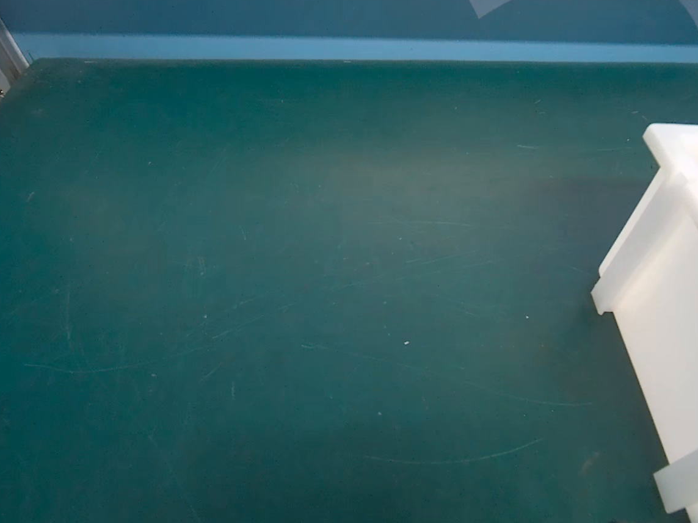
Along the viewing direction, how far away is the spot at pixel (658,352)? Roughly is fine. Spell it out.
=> one hundred sixty-one millimetres
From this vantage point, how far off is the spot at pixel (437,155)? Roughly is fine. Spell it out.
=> two hundred eighty-six millimetres
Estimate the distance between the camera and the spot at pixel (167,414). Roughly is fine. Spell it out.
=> one hundred eighty-one millimetres
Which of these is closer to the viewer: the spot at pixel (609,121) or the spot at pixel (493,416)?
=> the spot at pixel (493,416)
